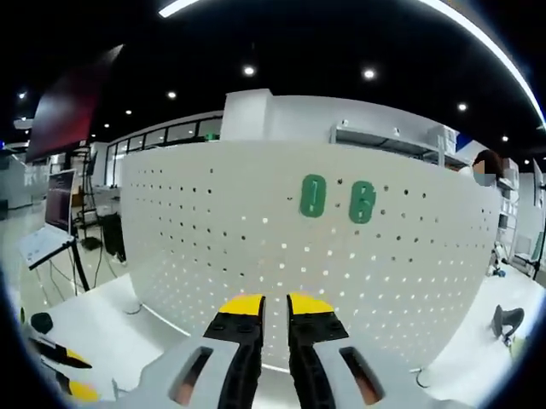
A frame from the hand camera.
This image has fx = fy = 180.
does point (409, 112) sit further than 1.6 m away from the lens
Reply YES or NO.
YES.
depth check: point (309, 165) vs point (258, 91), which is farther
Point (258, 91).
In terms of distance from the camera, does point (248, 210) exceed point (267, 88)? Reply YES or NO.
NO.
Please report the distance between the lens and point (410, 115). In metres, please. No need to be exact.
2.1 m.
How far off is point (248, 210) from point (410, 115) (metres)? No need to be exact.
3.4 m.
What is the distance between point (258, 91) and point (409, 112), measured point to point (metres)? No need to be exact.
2.5 m.
